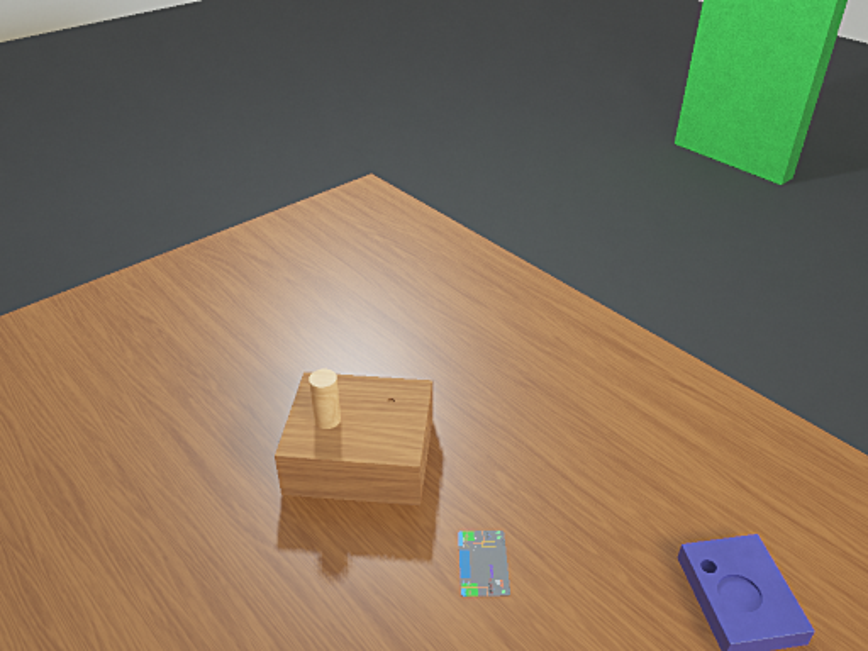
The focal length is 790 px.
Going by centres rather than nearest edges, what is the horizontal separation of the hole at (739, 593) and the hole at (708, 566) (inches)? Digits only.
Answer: 1.6
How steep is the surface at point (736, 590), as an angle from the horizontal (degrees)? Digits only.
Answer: 0
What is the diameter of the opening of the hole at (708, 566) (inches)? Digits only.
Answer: 0.7
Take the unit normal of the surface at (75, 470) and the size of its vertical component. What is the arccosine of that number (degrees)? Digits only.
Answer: 0
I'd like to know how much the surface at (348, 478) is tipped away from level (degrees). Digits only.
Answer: 90
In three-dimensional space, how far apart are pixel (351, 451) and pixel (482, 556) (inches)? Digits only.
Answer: 7.6
